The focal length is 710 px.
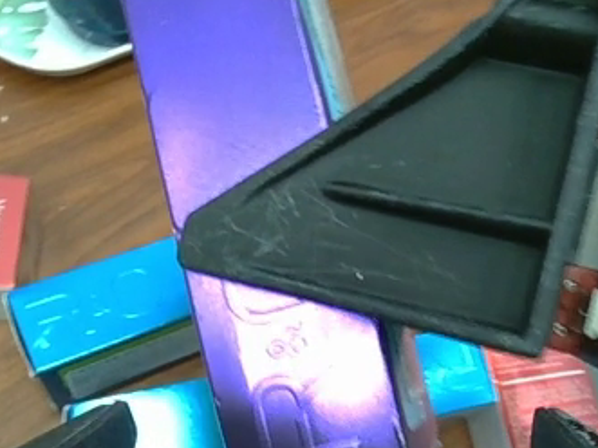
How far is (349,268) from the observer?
0.143 metres

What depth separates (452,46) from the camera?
138 millimetres

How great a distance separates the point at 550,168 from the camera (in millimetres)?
135

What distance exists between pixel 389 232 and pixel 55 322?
203mm

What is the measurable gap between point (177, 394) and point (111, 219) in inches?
4.82

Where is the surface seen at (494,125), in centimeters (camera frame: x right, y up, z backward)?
(3.9, 1.9, -13.9)

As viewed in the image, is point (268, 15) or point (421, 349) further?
point (421, 349)

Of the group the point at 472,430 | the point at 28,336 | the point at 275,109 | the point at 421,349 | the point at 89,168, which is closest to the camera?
the point at 275,109

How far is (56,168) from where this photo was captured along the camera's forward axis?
38.9 cm

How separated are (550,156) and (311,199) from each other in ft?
0.158

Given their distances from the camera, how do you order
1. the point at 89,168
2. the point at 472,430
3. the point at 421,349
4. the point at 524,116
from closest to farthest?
the point at 524,116 < the point at 421,349 < the point at 472,430 < the point at 89,168

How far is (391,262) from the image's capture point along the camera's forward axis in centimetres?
14.0

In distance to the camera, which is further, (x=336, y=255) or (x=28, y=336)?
(x=28, y=336)

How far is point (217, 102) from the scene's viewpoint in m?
0.166

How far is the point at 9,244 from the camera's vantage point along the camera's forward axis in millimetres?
322

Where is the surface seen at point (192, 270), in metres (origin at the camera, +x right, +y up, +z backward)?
(-0.023, -0.010, -0.154)

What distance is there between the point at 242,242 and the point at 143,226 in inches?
9.48

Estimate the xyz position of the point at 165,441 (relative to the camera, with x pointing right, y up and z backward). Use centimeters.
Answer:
(-5.4, -8.8, -28.3)

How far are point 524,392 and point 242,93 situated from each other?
8.96 inches

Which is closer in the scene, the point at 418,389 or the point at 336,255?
the point at 336,255

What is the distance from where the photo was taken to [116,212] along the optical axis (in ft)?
1.253

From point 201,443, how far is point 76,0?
239mm

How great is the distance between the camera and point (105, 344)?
0.981 ft
